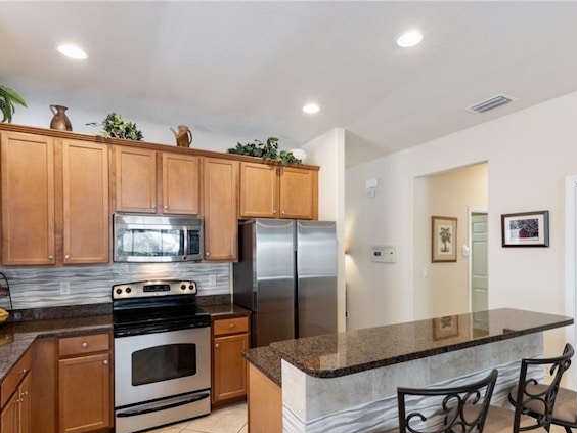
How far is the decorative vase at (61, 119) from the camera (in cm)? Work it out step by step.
Edge pixels: (60, 105), (60, 130)
Actual size ≈ 20.9 cm
Apparent size = 130 - 105 = 25 px
Focal length ≈ 340 px
Depth = focal length · actual size / apparent size = 340 · 20.9 / 25 = 284.2 cm
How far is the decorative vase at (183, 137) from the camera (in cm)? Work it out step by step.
Edge pixels: (182, 124), (181, 147)
Actual size ≈ 22.1 cm
Apparent size = √((182 - 181)² + (147 - 124)²) = 23 px
Depth = focal length · actual size / apparent size = 340 · 22.1 / 23 = 326.7 cm
